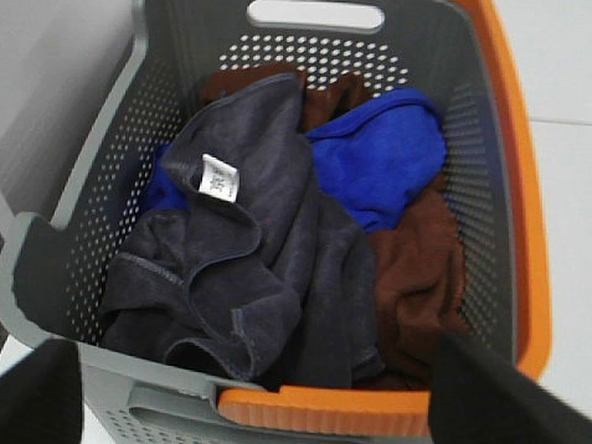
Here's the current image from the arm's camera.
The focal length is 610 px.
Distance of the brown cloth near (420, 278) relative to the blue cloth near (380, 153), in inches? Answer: It's about 5.0in.
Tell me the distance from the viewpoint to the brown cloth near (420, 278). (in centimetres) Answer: Approximately 41.6cm.
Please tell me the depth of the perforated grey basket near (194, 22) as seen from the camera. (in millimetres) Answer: Looks like 532mm.
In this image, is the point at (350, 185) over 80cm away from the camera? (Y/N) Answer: N
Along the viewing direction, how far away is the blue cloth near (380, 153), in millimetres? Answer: About 500mm from the camera.
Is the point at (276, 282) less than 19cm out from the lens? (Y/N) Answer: N
